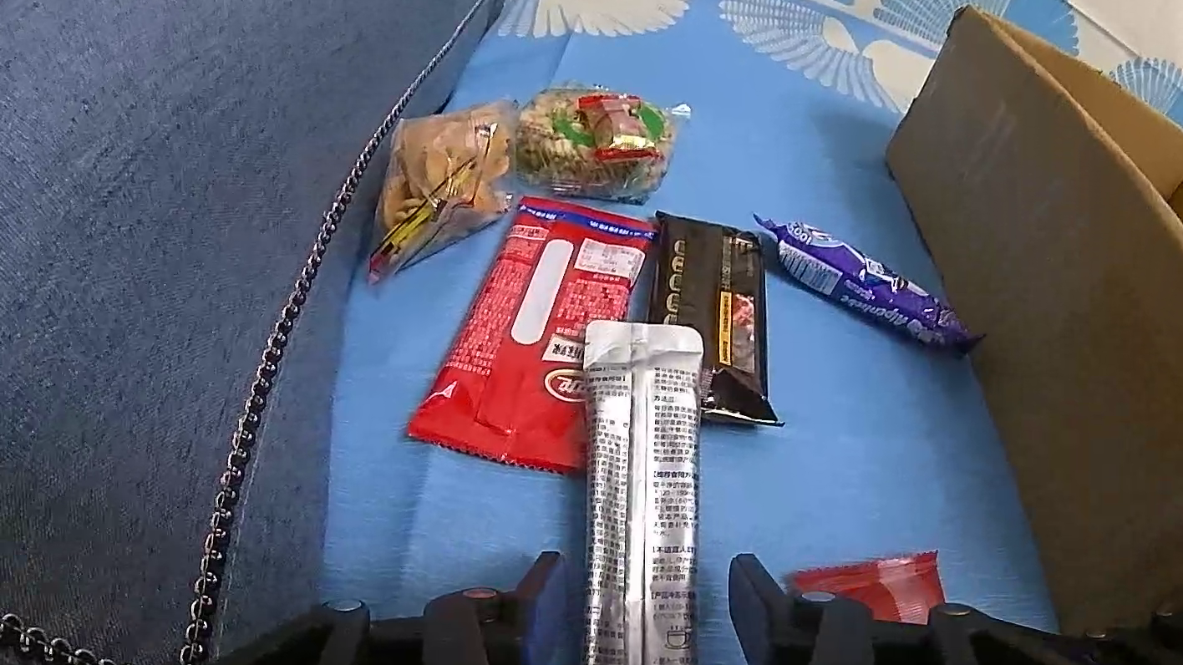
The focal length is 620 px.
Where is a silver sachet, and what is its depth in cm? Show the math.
Pixel: (642, 494)
Opposite edges: (587, 529), (698, 531)
Span in pixels = √((698 - 587)² + (531 - 529)²) = 111 px
True span ≈ 2.9 cm
Depth = focal length · true span / span in pixels = 620 · 2.9 / 111 = 16.2 cm
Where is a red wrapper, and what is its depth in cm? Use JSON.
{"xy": [535, 328], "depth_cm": 21.7}
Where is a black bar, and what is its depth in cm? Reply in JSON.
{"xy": [714, 310], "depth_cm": 23.2}
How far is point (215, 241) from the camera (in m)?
0.122
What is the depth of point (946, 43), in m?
0.298
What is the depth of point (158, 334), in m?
0.103
